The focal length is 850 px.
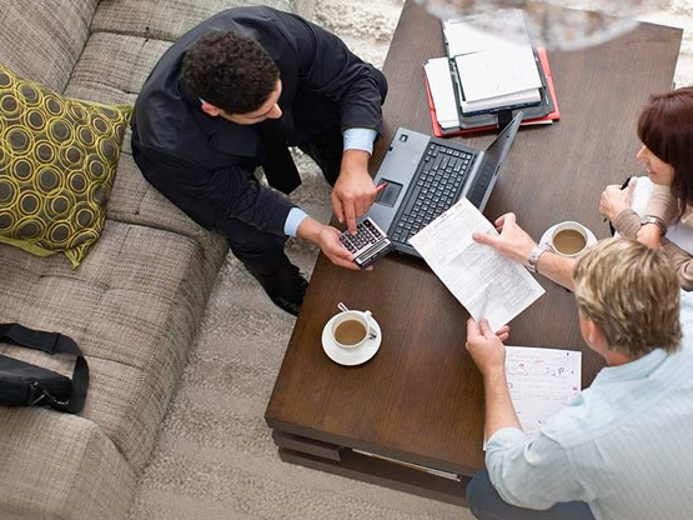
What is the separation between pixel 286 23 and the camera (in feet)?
6.76

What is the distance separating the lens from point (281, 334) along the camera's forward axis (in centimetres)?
257

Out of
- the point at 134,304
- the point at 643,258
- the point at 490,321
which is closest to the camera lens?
the point at 643,258

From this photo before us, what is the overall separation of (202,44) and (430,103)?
652 mm

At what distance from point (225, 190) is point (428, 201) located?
499mm

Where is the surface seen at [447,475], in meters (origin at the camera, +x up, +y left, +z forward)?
(-0.51, -0.24, 2.00)

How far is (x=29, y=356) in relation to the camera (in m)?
2.12

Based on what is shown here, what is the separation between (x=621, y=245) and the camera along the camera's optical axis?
145cm

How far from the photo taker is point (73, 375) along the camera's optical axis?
2.09 metres

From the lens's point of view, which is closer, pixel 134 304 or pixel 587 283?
pixel 587 283

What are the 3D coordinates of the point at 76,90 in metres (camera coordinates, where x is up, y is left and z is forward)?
(0.49, 0.78, 2.49)

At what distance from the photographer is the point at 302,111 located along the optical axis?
2.27m

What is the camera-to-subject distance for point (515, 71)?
6.78 ft

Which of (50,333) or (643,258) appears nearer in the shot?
(643,258)

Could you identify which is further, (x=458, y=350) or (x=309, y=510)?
(x=309, y=510)

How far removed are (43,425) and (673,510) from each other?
4.55 ft

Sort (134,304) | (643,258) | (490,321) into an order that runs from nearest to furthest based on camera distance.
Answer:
1. (643,258)
2. (490,321)
3. (134,304)

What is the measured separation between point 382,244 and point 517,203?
0.34 meters

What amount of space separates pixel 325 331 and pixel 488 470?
47 centimetres

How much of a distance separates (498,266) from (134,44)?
1.33 metres

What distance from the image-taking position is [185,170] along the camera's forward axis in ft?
6.62

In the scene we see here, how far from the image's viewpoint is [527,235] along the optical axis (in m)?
1.88

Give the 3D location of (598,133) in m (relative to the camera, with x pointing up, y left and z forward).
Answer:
(0.31, -0.61, 2.03)
